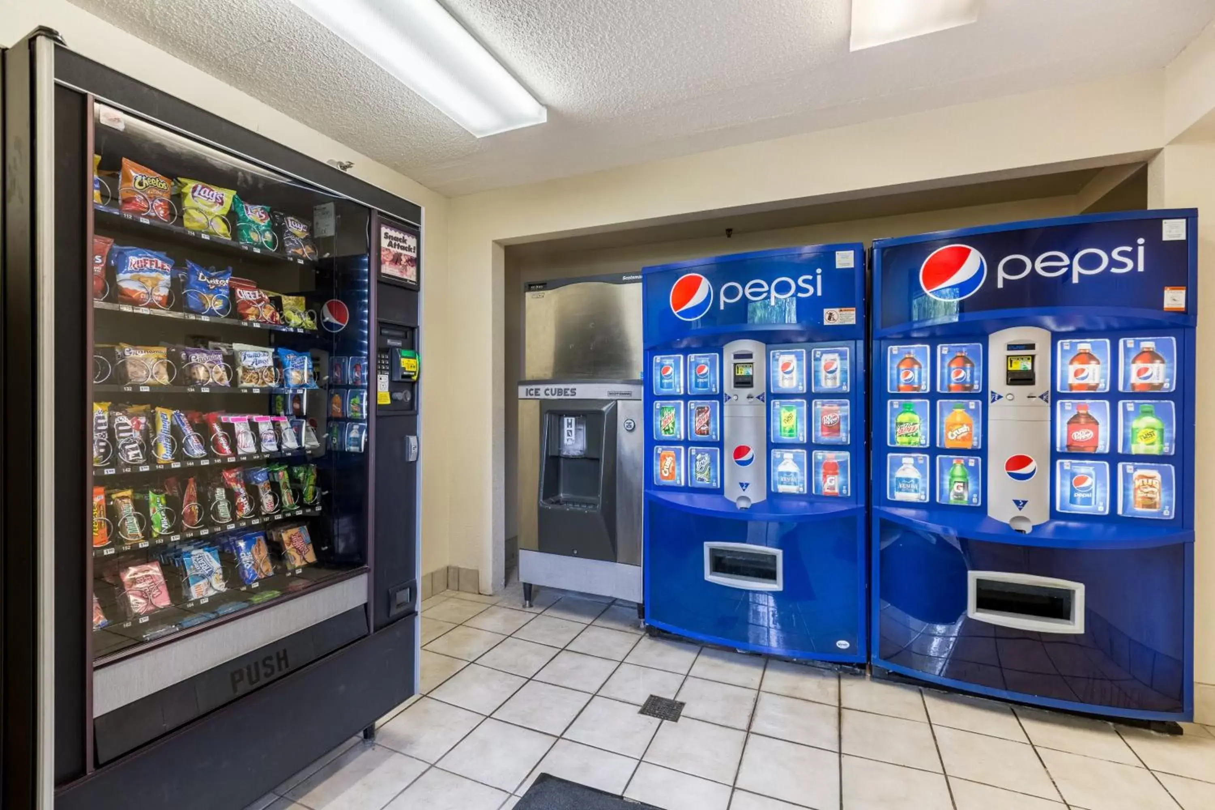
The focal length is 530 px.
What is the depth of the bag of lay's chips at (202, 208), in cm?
170.4
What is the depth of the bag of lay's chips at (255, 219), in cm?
186.9
